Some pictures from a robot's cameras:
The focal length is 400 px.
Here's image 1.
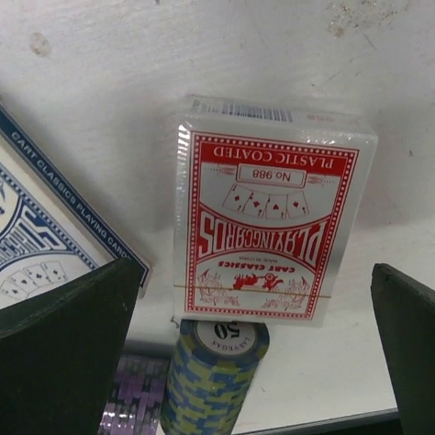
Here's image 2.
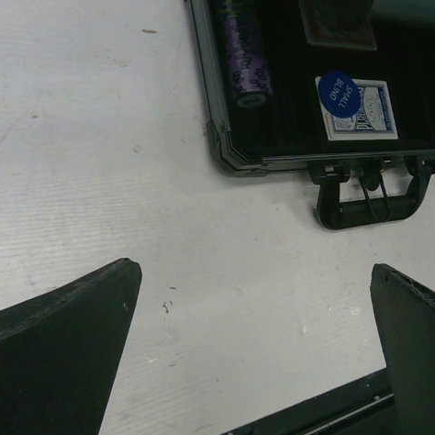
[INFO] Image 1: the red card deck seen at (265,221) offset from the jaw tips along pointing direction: 11mm
